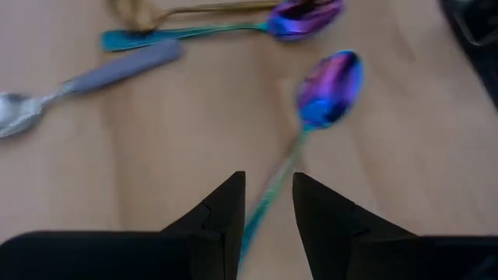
Input: Suppose the iridescent purple-blue spoon @ [329, 90] gets towed away from the teal handle @ [118, 40]. Which side of the iridescent purple-blue spoon @ [329, 90] is at the front, right or left?
Output: right
Input: Reading the image from its left edge, does the teal handle @ [118, 40] come later than the iridescent purple-blue spoon @ [329, 90]?
Output: no
Input: Using screen coordinates where y increases downward, is the dy needed to move a cursor from the teal handle @ [118, 40] to the iridescent purple-blue spoon @ [329, 90] negative or positive?
Output: positive
